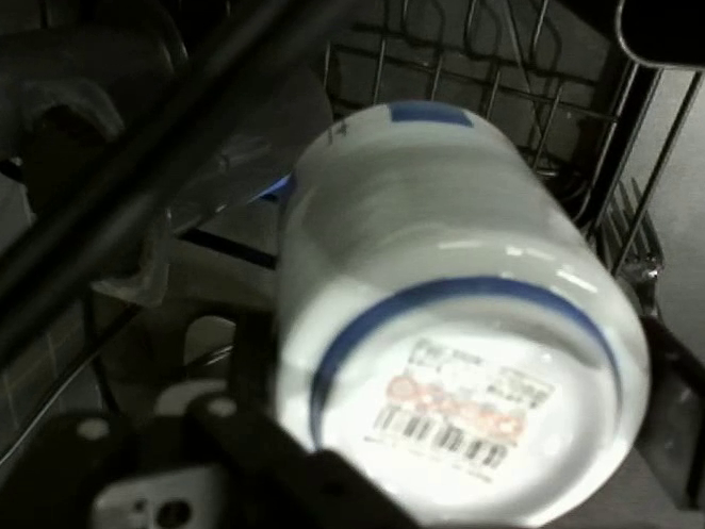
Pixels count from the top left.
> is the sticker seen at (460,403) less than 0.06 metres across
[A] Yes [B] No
A
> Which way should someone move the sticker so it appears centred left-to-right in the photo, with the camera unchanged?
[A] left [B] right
A
